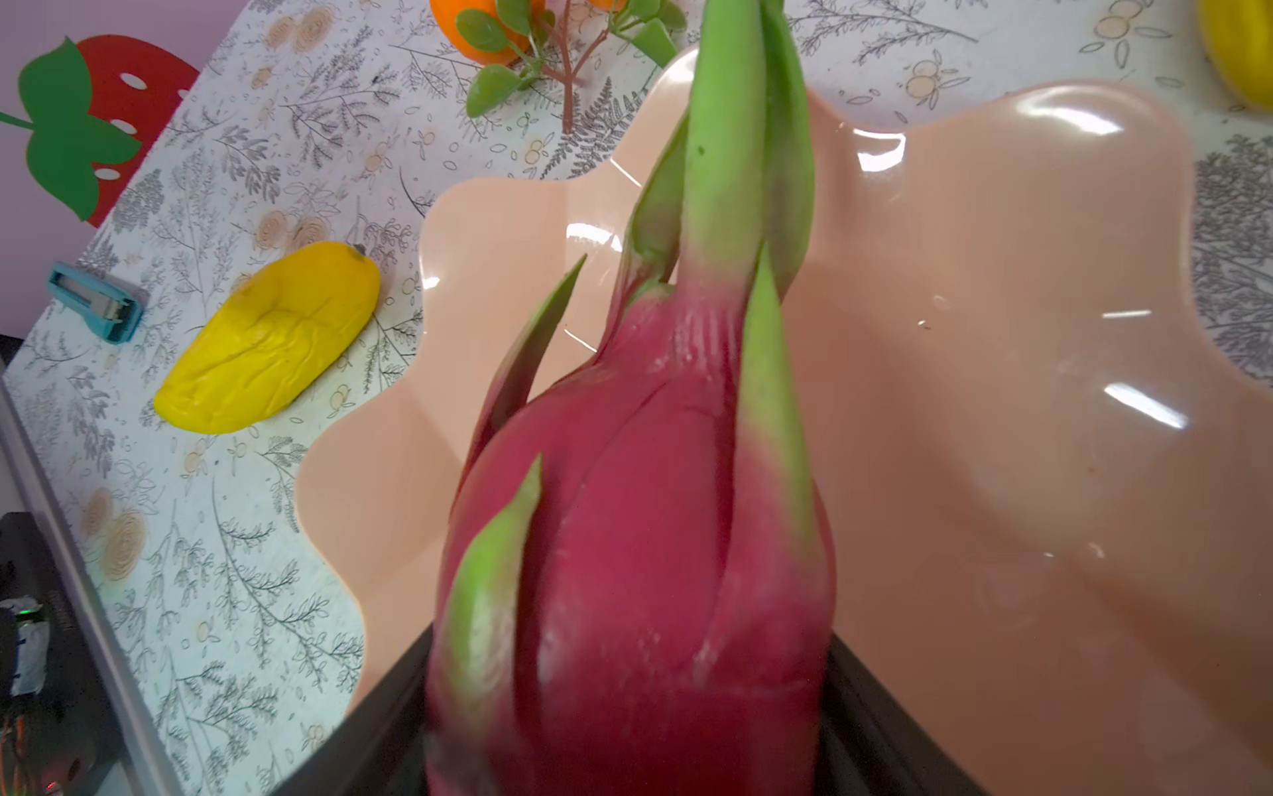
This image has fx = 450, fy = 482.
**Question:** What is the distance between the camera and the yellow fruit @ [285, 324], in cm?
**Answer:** 22

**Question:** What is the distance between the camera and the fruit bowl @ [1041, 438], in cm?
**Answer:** 13

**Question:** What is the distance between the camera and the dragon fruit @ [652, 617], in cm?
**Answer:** 6

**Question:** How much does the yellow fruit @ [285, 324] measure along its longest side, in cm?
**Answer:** 12

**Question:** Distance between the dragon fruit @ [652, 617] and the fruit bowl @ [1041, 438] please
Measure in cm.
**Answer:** 13

